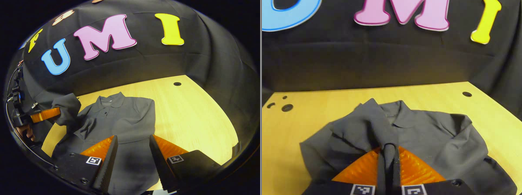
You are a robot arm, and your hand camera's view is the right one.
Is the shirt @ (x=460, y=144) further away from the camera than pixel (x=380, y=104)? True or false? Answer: false
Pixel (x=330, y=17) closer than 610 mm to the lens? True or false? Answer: true
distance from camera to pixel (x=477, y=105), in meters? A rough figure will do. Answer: 0.59
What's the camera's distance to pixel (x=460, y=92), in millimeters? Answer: 679
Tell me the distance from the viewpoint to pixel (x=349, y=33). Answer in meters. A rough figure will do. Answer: 0.40
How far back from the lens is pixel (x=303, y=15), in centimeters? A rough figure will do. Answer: 30
